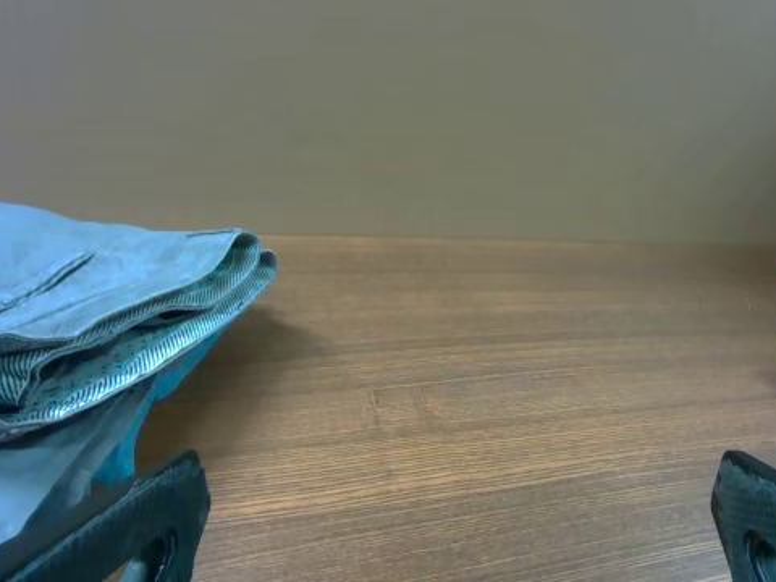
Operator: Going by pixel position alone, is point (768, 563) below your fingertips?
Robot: Yes.
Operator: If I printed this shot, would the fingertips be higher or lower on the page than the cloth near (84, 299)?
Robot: Lower.
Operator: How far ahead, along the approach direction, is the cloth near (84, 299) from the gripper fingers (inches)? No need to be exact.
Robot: About 7 in.
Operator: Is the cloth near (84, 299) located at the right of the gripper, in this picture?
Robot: No.
